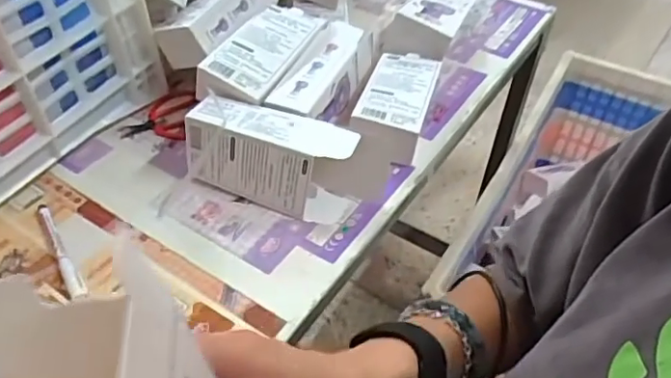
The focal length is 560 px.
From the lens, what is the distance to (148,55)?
0.708m

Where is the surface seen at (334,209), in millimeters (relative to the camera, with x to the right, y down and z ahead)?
(-2, 22, 609)

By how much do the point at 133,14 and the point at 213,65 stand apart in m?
0.127

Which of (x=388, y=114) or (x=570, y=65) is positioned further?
(x=570, y=65)

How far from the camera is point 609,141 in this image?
1.440m

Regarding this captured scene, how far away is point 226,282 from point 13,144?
27.7cm

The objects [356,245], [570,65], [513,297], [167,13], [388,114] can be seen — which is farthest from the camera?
[570,65]

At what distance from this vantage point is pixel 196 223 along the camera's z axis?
0.607 meters

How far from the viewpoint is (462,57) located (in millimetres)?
816

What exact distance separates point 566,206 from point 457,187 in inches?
49.06

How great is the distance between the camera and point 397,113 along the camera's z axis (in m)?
0.646

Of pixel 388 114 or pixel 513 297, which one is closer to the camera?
pixel 513 297

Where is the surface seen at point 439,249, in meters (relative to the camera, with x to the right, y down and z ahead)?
(0.242, 0.141, 1.311)

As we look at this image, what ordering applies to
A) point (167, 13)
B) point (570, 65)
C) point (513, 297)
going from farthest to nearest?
point (570, 65) > point (167, 13) > point (513, 297)

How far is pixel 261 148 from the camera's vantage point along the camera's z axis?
583 mm

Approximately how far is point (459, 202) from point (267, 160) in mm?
1081

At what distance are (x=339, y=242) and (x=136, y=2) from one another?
36.9cm

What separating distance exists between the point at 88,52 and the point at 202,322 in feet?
1.130

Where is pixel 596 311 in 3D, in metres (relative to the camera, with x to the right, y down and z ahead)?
(0.129, 0.061, 0.278)

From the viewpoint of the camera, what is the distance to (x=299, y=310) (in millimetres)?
522

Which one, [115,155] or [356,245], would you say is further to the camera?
[115,155]

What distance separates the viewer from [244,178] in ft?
2.003

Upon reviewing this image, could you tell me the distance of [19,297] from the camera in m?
0.144
